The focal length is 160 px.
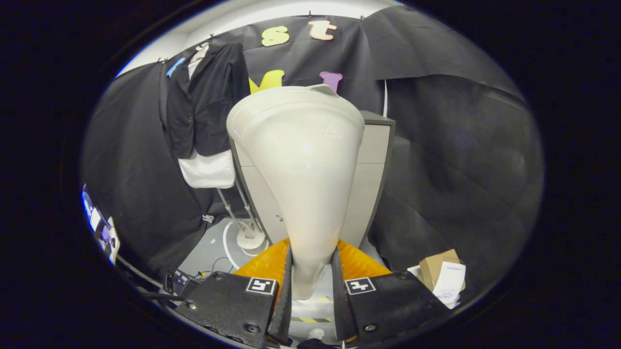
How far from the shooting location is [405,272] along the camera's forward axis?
68 millimetres

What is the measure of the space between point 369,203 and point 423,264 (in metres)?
0.34

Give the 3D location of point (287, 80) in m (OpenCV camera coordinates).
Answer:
(-0.159, -0.672, 0.739)

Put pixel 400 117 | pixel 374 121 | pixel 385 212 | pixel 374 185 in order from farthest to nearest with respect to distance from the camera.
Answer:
1. pixel 385 212
2. pixel 400 117
3. pixel 374 185
4. pixel 374 121

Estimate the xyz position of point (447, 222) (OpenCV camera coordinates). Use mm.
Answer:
(609, 221, 517)

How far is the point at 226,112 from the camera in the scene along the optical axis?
441mm

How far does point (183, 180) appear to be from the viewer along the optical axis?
1077 millimetres

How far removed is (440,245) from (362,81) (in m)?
1.11

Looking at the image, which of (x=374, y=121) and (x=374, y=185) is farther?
(x=374, y=185)

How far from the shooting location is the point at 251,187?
21.07 inches

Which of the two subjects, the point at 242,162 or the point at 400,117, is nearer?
the point at 242,162

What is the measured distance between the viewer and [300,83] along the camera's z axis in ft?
2.48

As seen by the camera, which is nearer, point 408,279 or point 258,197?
point 408,279

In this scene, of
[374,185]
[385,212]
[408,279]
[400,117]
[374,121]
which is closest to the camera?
[408,279]

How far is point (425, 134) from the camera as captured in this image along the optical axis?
578 mm

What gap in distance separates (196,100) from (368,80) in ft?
2.91

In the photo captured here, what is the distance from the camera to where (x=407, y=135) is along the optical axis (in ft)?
2.32

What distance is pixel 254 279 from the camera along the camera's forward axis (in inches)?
2.65

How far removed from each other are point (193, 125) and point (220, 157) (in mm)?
192

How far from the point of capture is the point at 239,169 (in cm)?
48.9

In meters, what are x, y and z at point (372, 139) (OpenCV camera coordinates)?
(0.163, -0.134, 0.413)

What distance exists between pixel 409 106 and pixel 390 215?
0.78 m

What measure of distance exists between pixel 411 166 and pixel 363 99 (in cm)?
52.4
